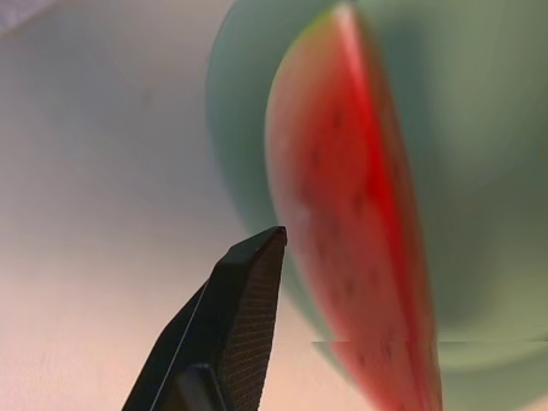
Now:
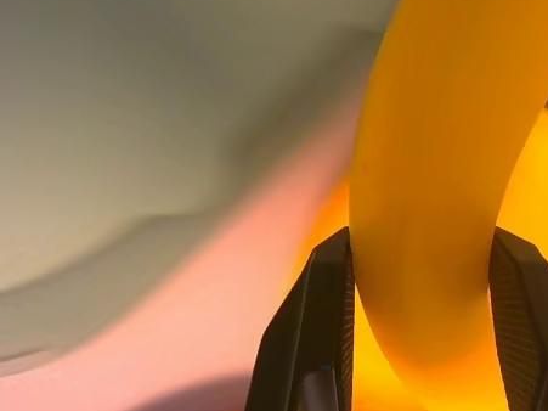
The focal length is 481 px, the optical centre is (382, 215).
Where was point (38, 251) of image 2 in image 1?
[488, 344]
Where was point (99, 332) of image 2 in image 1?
out of view
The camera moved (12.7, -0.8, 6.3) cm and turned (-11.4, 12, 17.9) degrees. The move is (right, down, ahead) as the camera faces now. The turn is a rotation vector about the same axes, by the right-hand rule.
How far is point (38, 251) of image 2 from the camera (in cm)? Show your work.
Same point in image 1: (488, 344)
Lens distortion: small
Without the rotation = (488, 344) rotated by (11.4, -12, -17.9) degrees = (403, 223)
Parallax in x = 403 − 38 = 365 px
Pixels from centre = 403 − 382 = 21 px
Depth = (focal length × move right − pixels from centre × move ahead) ÷ parallax = (481 × 12.7 − 21 × 6.3) ÷ 365 = (6108.7 − 132.3) ÷ 365 = 5976.4 ÷ 365 = 16.4 cm
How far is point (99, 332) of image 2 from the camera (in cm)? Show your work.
Same point in image 1: out of view, so can't triangulate
Depth by eye ≈ 18.2 cm
